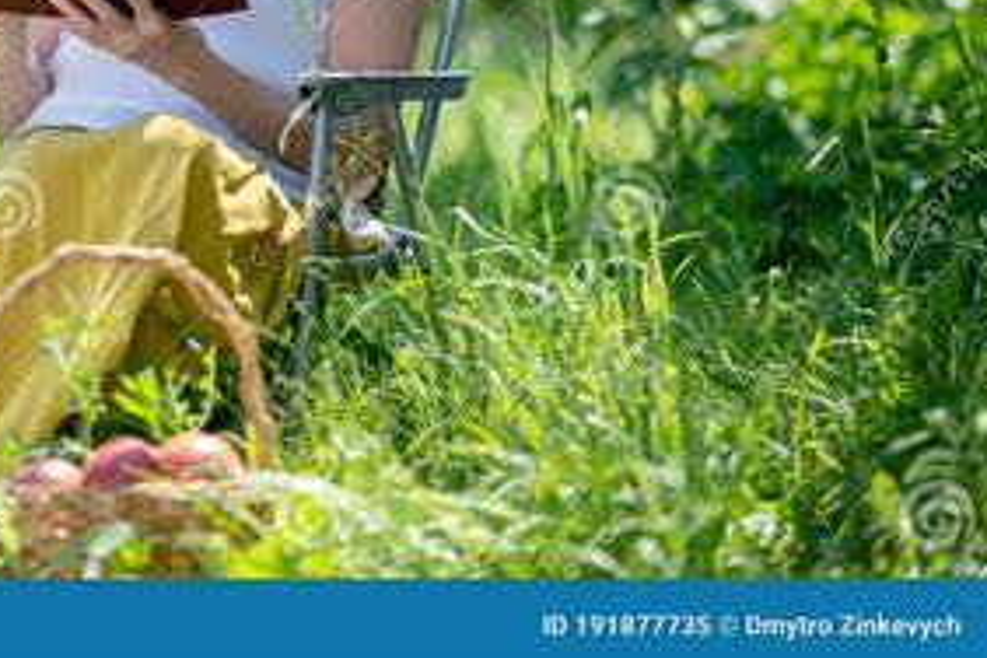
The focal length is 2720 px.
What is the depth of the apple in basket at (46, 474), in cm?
308.8
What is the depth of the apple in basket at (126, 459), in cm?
307.2
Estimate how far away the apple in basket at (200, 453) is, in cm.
307.2
